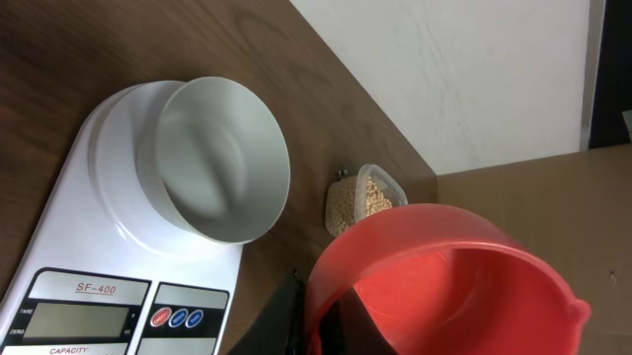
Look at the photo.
How far away does the point at column 87, row 227 sit from the point where this was shot? Roughly is fine. Answer: The point at column 87, row 227 has a depth from the camera of 20cm.
Let me know the depth of the point at column 205, row 183. Roughly is fine. Answer: Relative to the camera, the point at column 205, row 183 sits at a depth of 26cm.
closer to camera: the point at column 324, row 151 or the point at column 477, row 286? Answer: Between the point at column 324, row 151 and the point at column 477, row 286, the one that comes first in depth is the point at column 477, row 286.
Say the depth of the point at column 266, row 42. Roughly is fine. Answer: In this image, the depth of the point at column 266, row 42 is roughly 41cm.
Can you tell me whether the point at column 101, row 254 or the point at column 220, row 47 is closer to the camera? Answer: Of the point at column 101, row 254 and the point at column 220, row 47, the shallower in depth is the point at column 101, row 254.
How far is the point at column 205, row 183 away from the point at column 87, row 227? Roughly is fine. Answer: The direct distance between the point at column 205, row 183 and the point at column 87, row 227 works out to 9cm.
